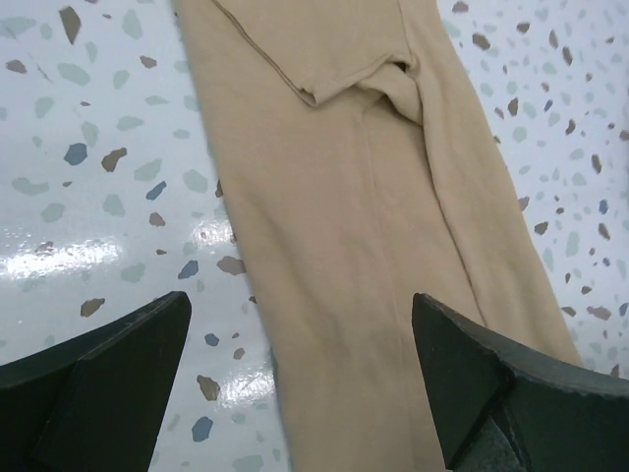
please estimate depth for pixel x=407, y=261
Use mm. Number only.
305
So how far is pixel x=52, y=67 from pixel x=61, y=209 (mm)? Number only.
95
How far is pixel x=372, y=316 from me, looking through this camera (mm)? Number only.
291
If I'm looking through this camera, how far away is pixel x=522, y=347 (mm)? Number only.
93
